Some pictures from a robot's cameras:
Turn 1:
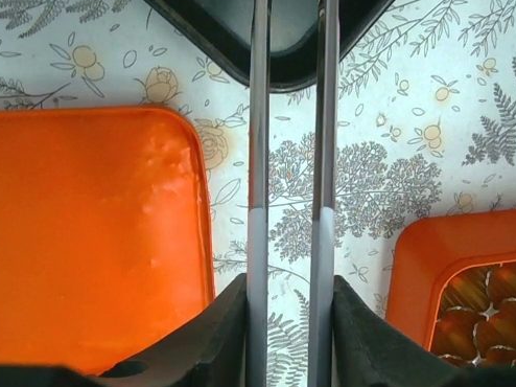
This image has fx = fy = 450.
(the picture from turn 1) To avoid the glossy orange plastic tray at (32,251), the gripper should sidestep right.
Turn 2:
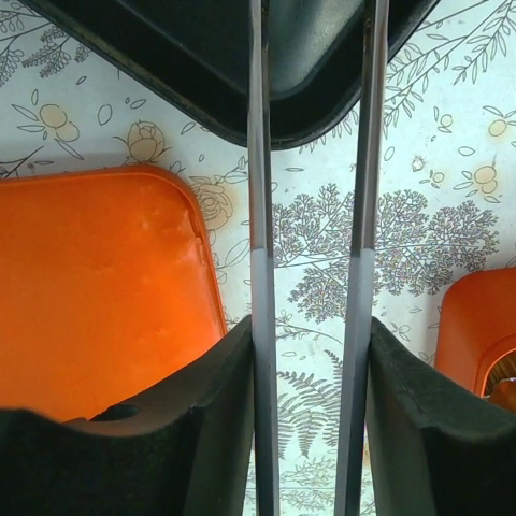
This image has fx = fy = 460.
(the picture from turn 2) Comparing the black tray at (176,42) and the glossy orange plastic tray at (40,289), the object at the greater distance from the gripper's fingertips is the glossy orange plastic tray.
